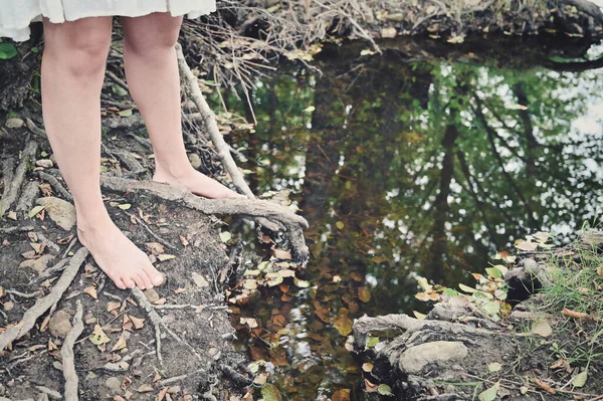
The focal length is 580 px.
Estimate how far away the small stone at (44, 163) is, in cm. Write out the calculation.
Endpoints: (35, 163), (53, 164)
Actual span ≈ 9.3 cm
Span in pixels = √((53 - 35)² + (164 - 163)²) = 18 px
Depth = focal length · actual span / span in pixels = 580 · 9.3 / 18 = 299.7 cm
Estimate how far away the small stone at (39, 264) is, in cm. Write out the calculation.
Endpoints: (19, 267), (55, 257)
Actual span ≈ 15.2 cm
Span in pixels = √((55 - 19)² + (267 - 257)²) = 37 px
Depth = focal length · actual span / span in pixels = 580 · 15.2 / 37 = 238.3 cm
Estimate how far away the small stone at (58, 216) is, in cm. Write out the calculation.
Endpoints: (38, 198), (71, 229)
Actual span ≈ 20.6 cm
Span in pixels = √((71 - 38)² + (229 - 198)²) = 45 px
Depth = focal length · actual span / span in pixels = 580 · 20.6 / 45 = 265.5 cm
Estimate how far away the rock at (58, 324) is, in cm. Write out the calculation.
Endpoints: (62, 309), (62, 338)
Actual span ≈ 11.2 cm
Span in pixels = 338 - 309 = 29 px
Depth = focal length · actual span / span in pixels = 580 · 11.2 / 29 = 224.0 cm
